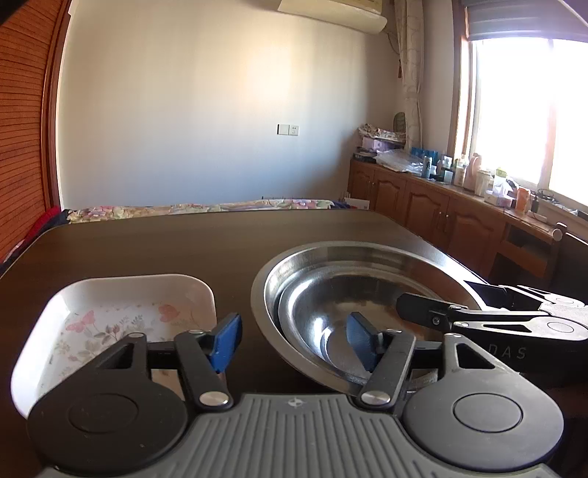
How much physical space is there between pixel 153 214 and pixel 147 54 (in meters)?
1.359

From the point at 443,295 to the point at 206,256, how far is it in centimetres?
26.2

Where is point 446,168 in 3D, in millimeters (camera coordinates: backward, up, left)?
(-1592, 591, -1009)

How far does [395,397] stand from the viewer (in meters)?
0.060

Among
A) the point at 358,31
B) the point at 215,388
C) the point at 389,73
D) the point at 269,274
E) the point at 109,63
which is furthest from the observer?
the point at 389,73

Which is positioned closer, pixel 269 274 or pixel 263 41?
pixel 269 274

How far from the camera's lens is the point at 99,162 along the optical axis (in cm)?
161.9

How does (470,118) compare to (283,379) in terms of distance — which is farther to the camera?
(470,118)

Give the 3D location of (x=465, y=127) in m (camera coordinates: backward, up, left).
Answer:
(-1.550, 0.935, -1.222)

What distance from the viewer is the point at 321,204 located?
57.80 inches

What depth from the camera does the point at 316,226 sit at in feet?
1.479

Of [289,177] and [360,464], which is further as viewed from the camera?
[289,177]

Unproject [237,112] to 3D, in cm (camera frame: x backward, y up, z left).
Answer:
(-183.2, 108.1, 44.5)

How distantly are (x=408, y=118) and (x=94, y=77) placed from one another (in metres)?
2.492

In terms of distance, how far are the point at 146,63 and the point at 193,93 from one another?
0.484 m

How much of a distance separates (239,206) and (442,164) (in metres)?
1.382

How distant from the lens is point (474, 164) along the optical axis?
51.26 inches

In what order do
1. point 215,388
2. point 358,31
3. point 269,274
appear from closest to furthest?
1. point 215,388
2. point 269,274
3. point 358,31

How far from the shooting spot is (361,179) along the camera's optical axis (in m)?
2.132

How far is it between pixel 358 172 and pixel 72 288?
87.79 inches

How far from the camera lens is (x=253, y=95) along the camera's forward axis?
71.13 inches

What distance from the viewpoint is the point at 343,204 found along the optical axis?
4.911ft

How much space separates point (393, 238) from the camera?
17.41 inches
